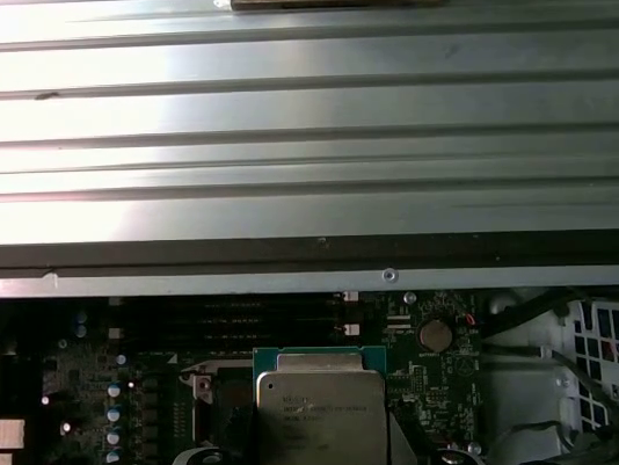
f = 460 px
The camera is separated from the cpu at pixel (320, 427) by 0.151 metres.
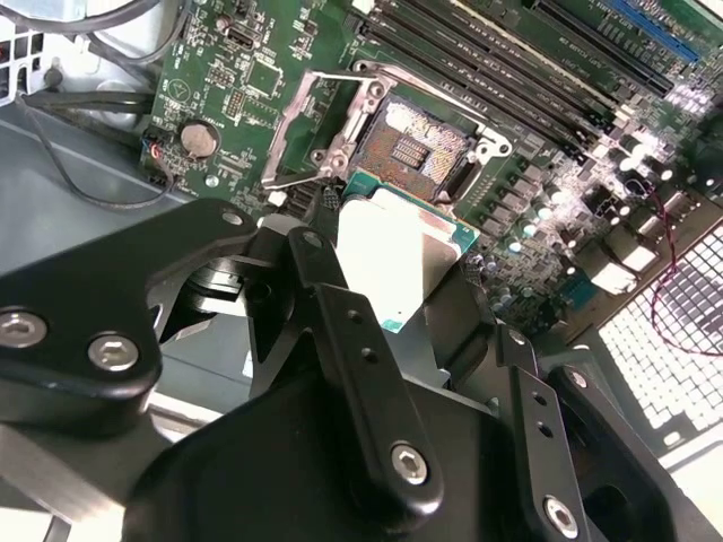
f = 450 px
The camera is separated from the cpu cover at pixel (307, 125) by 0.258 metres.
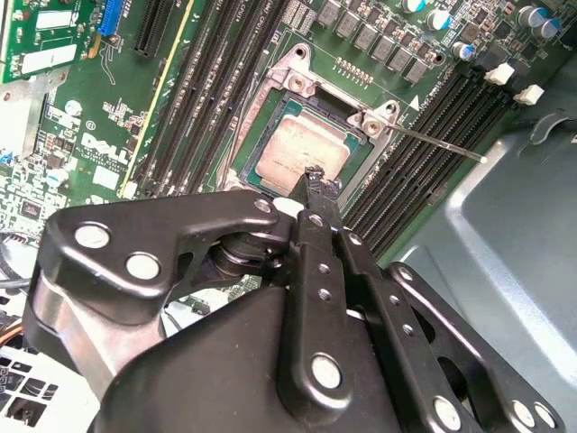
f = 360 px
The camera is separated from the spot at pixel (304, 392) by 0.058 metres.
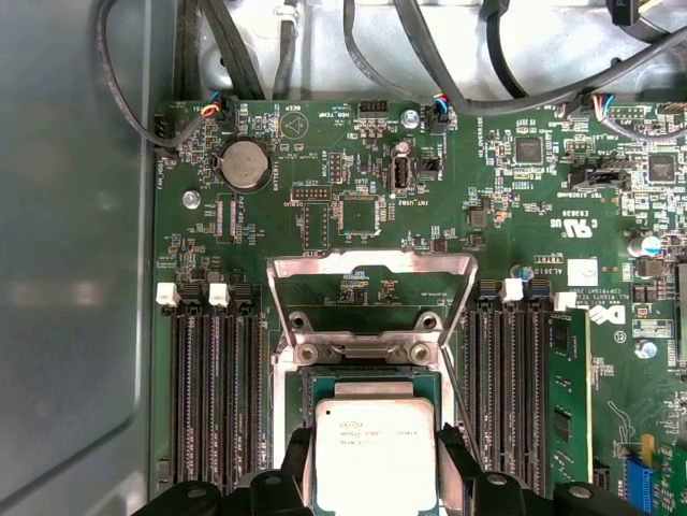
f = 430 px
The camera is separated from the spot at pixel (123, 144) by 0.163 metres.
